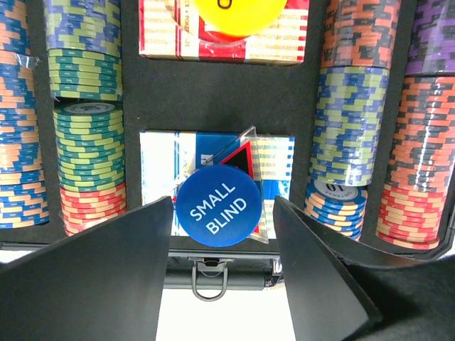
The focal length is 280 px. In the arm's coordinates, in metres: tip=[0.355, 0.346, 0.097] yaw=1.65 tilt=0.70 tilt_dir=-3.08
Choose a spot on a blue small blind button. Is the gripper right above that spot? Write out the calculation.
Blue small blind button: pixel (218, 204)
Where the gripper would land: (222, 201)
Error right in the picture ≈ -0.001 m
Error up in the picture ≈ -0.002 m
Picture right, in the arm's axes = (cos(yaw), sin(yaw)) = (cos(1.65), sin(1.65)) = (-0.079, 0.997)
Picture up, in the arm's axes = (-sin(yaw), cos(yaw)) = (-0.997, -0.079)
Move = error right × picture right + error up × picture up = -0.001 × (-0.079, 0.997) + (-0.002) × (-0.997, -0.079) = (0.002, -0.001) m
Goal = tip + move = (0.355, 0.346) + (0.002, -0.001) = (0.357, 0.345) m
Distance to move = √(0.002² + (-0.001)²) = 0.002 m
Lined up (within 0.02 m)? 0.002 < 0.02, so yes
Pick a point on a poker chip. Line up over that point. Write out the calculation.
Poker chip: pixel (82, 28)
Where the gripper would land: (222, 201)
Error right in the picture ≈ -0.070 m
Error up in the picture ≈ 0.091 m
Picture right, in the arm's axes = (cos(yaw), sin(yaw)) = (cos(1.65), sin(1.65)) = (-0.079, 0.997)
Picture up, in the arm's axes = (-sin(yaw), cos(yaw)) = (-0.997, -0.079)
Move = error right × picture right + error up × picture up = -0.070 × (-0.079, 0.997) + 0.091 × (-0.997, -0.079) = (-0.085, -0.077) m
Goal = tip + move = (0.355, 0.346) + (-0.085, -0.077) = (0.270, 0.269) m
Distance to move = √((-0.085)² + (-0.077)²) = 0.115 m
Lined up to begin with (within 0.02 m)? 0.115 ≥ 0.02, so no
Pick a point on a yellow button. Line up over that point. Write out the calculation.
Yellow button: pixel (237, 18)
Where the gripper would land: (222, 201)
Error right in the picture ≈ 0.008 m
Error up in the picture ≈ 0.094 m
Picture right, in the arm's axes = (cos(yaw), sin(yaw)) = (cos(1.65), sin(1.65)) = (-0.079, 0.997)
Picture up, in the arm's axes = (-sin(yaw), cos(yaw)) = (-0.997, -0.079)
Move = error right × picture right + error up × picture up = 0.008 × (-0.079, 0.997) + 0.094 × (-0.997, -0.079) = (-0.094, 0.001) m
Goal = tip + move = (0.355, 0.346) + (-0.094, 0.001) = (0.261, 0.347) m
Distance to move = √((-0.094)² + 0.001²) = 0.094 m
Lined up to begin with (within 0.02 m)? 0.094 ≥ 0.02, so no
